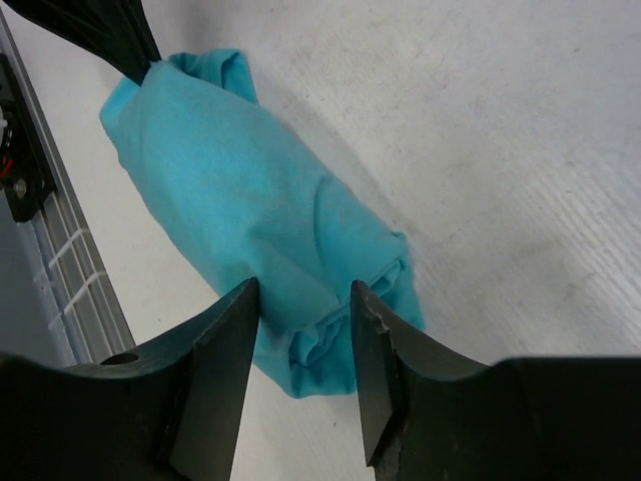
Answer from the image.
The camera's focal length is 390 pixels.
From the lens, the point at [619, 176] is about 6.5 inches away.
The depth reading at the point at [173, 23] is 12.0 inches.
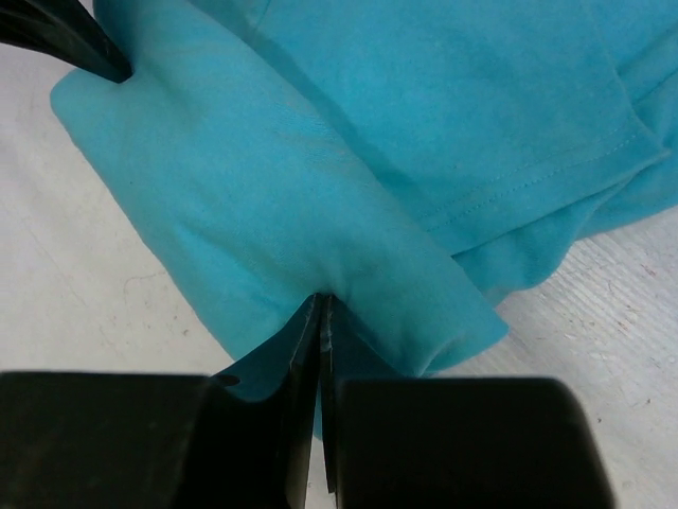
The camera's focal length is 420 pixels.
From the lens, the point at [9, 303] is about 10.1 inches away.
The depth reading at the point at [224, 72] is 5.7 inches.
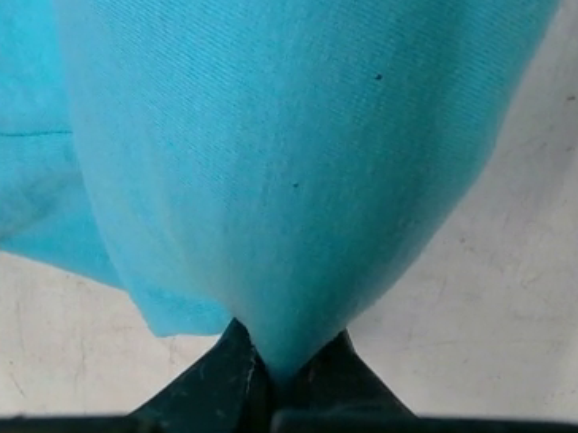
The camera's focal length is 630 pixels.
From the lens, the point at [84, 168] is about 4.9 inches away.
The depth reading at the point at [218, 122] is 3.6 inches.
